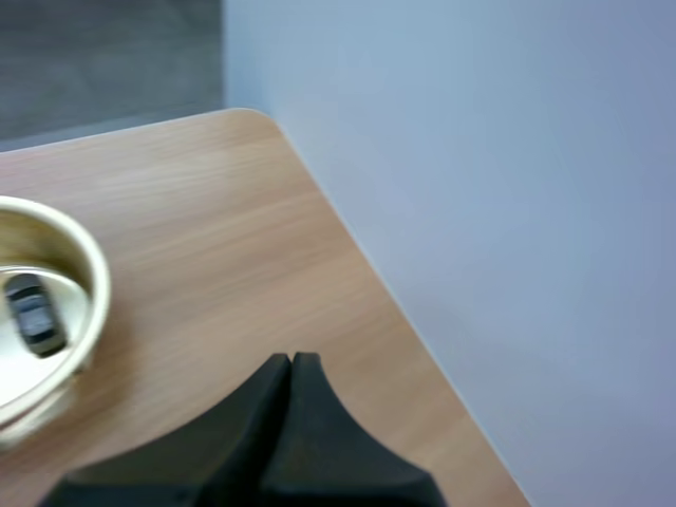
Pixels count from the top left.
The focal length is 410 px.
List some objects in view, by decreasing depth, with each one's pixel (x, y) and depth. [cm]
cream bowl: [39, 239], 32.4 cm
black toy car: [39, 326], 30.4 cm

